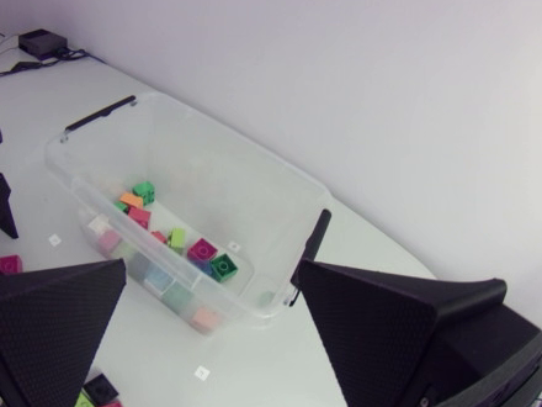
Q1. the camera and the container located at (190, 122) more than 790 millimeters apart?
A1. no

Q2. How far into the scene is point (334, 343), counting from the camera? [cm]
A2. The camera is 8.0 centimeters from point (334, 343).

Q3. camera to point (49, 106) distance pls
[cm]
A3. Roughly 48.5 centimeters from the viewpoint.

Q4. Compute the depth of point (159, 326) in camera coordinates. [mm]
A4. I'd estimate 314 millimeters.

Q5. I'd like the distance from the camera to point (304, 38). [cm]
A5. Roughly 47.5 centimeters.

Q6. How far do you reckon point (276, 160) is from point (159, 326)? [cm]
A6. Roughly 25.5 centimeters in a straight line.

